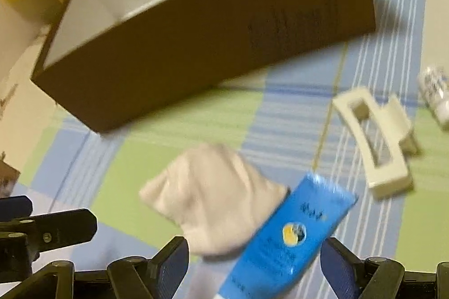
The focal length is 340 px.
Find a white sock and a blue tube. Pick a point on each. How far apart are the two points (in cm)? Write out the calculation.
White sock: pixel (210, 196), depth: about 23.9 cm
Blue tube: pixel (281, 248), depth: about 22.7 cm
Gap across the image: about 6.2 cm
Depth gap = 23.9 - 22.7 = 1.2 cm
Total distance = sqrt(gap across the image^2 + depth gap^2) = sqrt(6.2^2 + 1.2^2) = 6.3 cm
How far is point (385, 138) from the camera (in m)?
0.230
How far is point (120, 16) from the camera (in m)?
0.483
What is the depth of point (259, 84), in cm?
32.3
